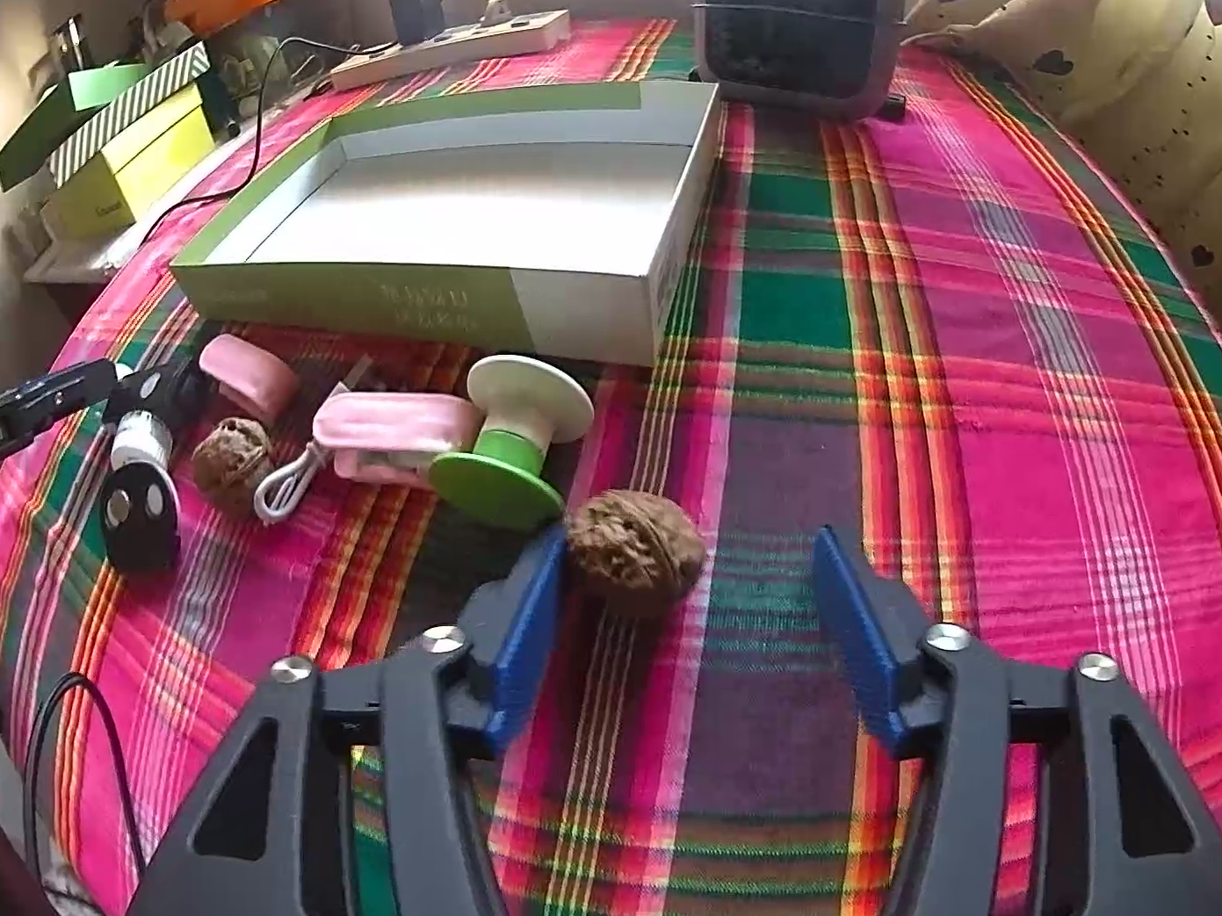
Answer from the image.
Query: Can you see whether the small dark fan heater at pixel x=803, y=10 or the pink clip at pixel x=390, y=436 is farther from the camera?
Result: The small dark fan heater.
Query: Find the depth of the walnut at pixel x=636, y=555. [cm] Round it.
Result: 10 cm.
Query: Confirm or deny: the walnut at pixel x=636, y=555 is wider than 4 cm. Return a boolean.
Result: False
